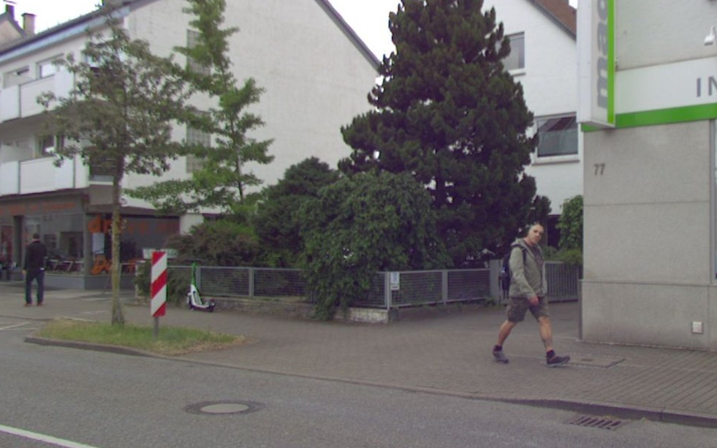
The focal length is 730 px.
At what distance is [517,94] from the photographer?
1626cm

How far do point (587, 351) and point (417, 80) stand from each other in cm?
788

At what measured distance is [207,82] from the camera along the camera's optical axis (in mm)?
21507

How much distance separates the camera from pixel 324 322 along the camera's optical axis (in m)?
14.1

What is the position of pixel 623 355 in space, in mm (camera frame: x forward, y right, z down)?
(9307, 3508, 1687)

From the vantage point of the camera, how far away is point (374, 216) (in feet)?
45.3

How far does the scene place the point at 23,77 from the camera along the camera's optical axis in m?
31.1

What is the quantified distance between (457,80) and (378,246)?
415cm

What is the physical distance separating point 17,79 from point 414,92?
2004 cm

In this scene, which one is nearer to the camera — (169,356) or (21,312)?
(169,356)

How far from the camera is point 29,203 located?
97.1ft

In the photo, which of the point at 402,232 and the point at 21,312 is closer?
the point at 402,232

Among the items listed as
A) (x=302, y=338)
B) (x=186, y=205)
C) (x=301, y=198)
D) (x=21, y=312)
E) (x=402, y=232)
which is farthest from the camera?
(x=186, y=205)

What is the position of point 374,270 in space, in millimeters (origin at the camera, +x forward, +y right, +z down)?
(13816, 330, 865)

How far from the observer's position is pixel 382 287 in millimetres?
14562

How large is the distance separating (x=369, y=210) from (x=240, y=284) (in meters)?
6.82

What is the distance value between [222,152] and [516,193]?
382 inches

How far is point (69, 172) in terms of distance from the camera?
2503 centimetres

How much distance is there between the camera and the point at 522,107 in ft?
53.7

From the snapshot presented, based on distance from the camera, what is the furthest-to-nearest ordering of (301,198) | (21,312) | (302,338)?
(21,312) > (301,198) > (302,338)

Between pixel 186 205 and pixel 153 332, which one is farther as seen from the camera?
pixel 186 205

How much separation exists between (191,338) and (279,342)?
1.45 meters

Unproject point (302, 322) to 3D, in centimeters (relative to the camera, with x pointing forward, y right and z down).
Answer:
(1419, -103, 185)
